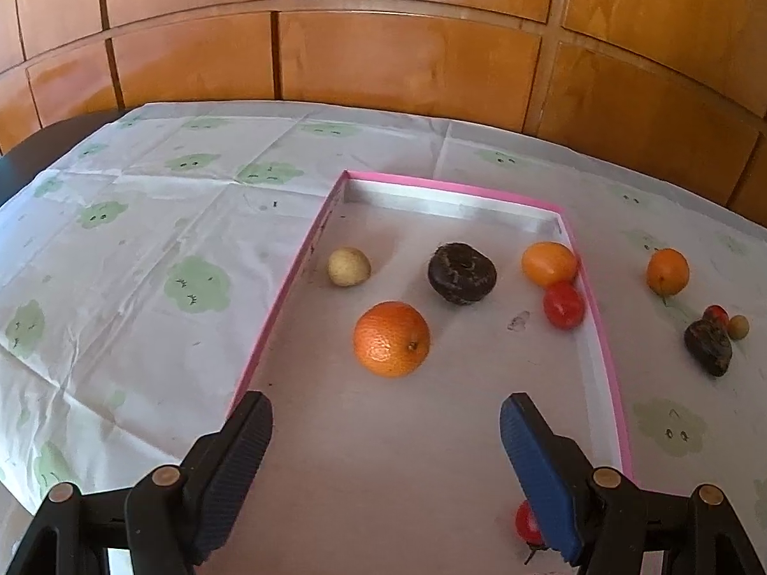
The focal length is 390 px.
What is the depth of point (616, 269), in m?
0.308
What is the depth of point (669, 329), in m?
0.262
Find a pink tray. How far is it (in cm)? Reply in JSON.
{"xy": [382, 501], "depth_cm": 16.6}
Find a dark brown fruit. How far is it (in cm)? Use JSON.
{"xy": [460, 271], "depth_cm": 24.1}
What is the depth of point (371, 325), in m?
0.195
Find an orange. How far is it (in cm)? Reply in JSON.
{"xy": [389, 335], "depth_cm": 19.1}
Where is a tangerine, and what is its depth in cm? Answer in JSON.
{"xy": [669, 269], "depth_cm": 27.3}
